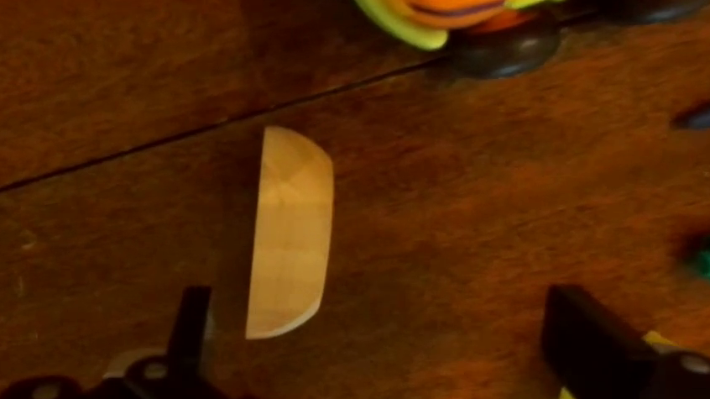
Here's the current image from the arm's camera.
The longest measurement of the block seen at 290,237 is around 6.3 centimetres.
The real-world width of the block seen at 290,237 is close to 2.3 centimetres.
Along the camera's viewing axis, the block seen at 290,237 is 18.2 centimetres out.
